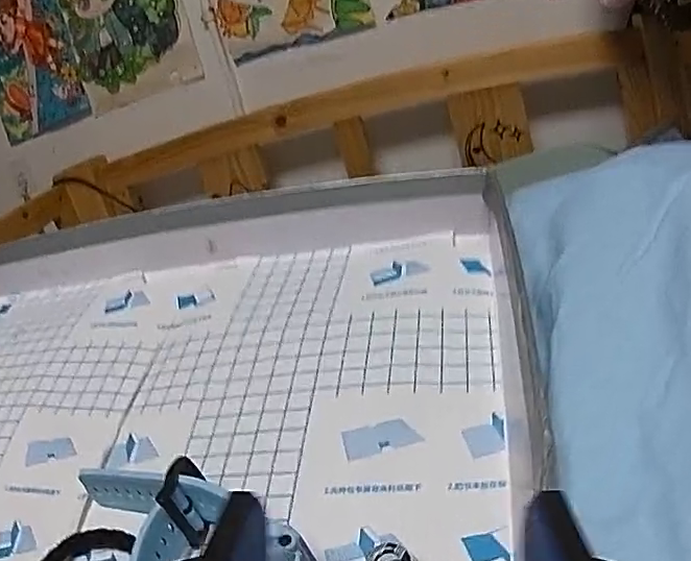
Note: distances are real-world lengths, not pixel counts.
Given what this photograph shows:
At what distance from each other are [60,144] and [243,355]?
3.731 feet

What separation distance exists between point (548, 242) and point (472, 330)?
0.181 feet

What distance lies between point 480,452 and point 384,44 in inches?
36.36

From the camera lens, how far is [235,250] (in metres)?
0.34

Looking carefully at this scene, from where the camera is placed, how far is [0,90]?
1193 millimetres

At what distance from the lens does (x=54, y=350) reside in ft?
1.01

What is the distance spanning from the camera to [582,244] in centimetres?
25.5

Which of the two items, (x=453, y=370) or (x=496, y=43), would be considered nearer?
(x=453, y=370)

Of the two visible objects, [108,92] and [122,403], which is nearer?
[122,403]

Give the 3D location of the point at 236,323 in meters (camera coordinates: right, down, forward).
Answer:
(-0.050, 0.019, 0.291)

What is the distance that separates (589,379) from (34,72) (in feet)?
4.24

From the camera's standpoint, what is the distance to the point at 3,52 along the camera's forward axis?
1.16 metres

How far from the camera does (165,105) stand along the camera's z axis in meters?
1.14

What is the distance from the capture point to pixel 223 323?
0.30m

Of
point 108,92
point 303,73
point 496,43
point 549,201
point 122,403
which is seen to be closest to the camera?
point 122,403

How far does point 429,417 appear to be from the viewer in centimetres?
21.9

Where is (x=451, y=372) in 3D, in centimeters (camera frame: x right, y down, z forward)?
(3.9, 3.4, 23.4)

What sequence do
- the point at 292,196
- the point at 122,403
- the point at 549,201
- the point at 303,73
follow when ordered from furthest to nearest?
the point at 303,73, the point at 292,196, the point at 549,201, the point at 122,403

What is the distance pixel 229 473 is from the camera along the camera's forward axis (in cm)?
21.9

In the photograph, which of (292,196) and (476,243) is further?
(292,196)

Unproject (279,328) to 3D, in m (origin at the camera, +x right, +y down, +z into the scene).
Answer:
(-0.029, 0.021, 0.279)

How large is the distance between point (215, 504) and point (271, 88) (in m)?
0.99
